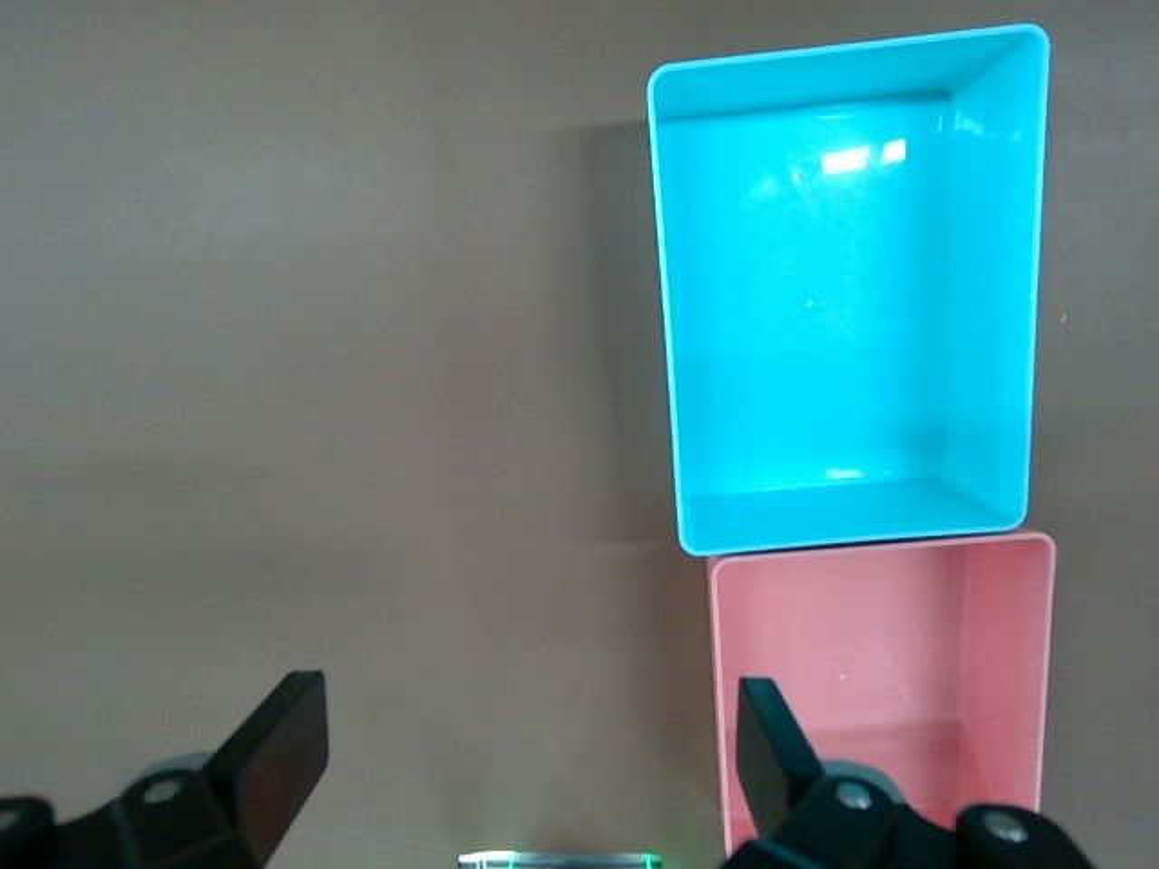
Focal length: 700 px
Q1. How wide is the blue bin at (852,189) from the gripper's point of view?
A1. Around 24.9 cm across.

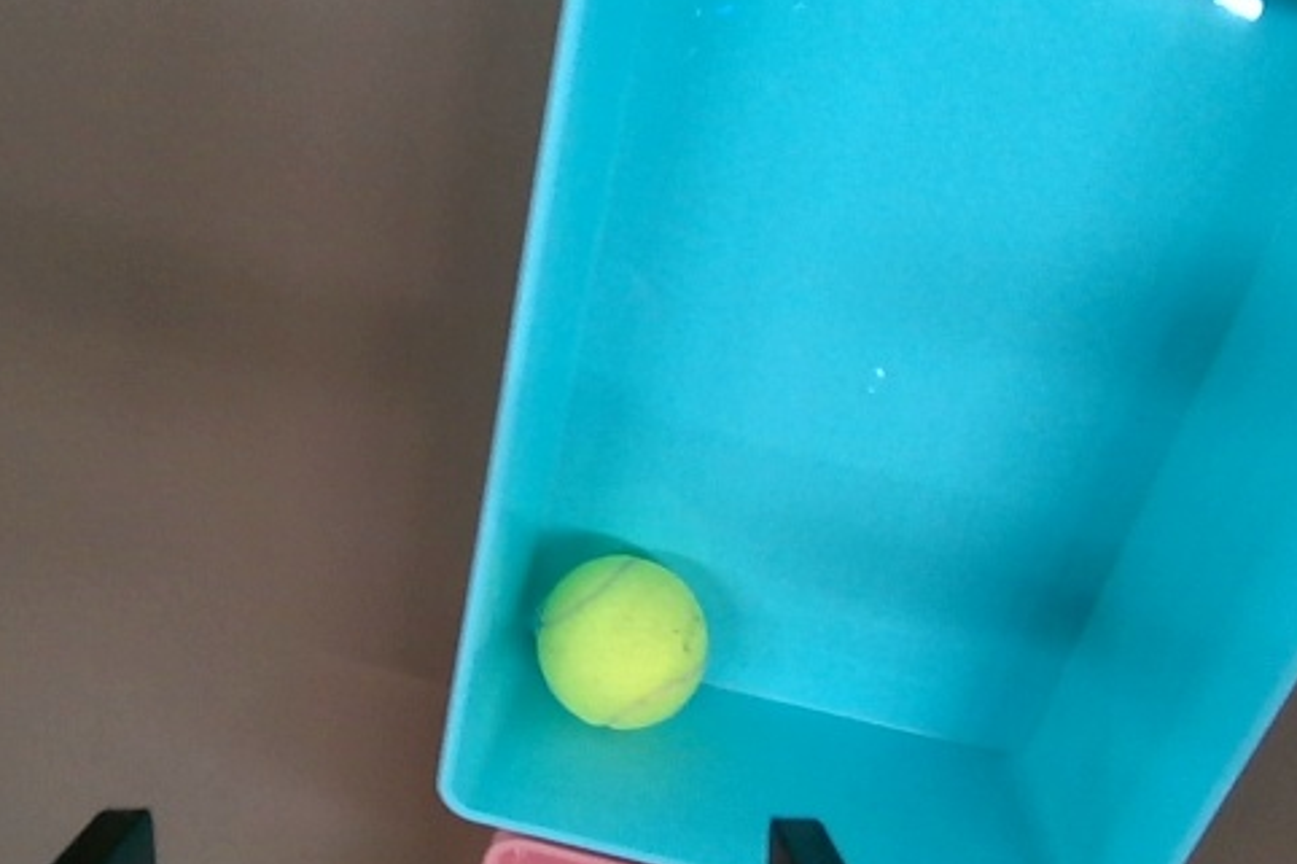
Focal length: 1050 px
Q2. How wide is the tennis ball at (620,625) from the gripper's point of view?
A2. Around 6.2 cm across.

